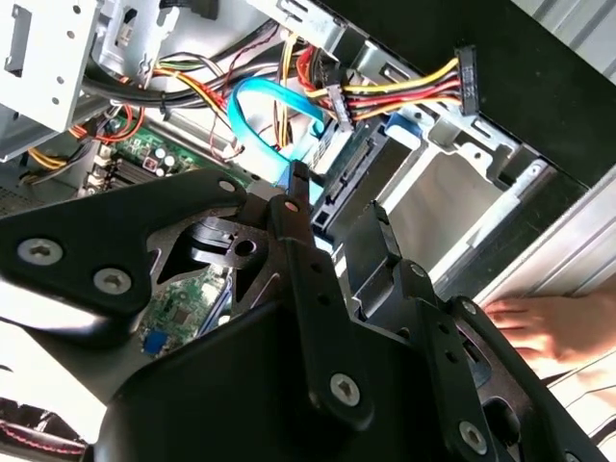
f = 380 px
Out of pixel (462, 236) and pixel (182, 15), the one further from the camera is pixel (182, 15).
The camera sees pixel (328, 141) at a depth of 209 millimeters.
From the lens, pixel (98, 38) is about 249 millimeters away.
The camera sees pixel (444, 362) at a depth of 84 millimeters.
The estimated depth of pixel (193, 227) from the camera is 103 millimeters.
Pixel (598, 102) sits 150 millimeters from the camera.
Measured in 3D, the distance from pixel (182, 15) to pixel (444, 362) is 304 millimeters.
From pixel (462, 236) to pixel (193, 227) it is 144 millimeters.
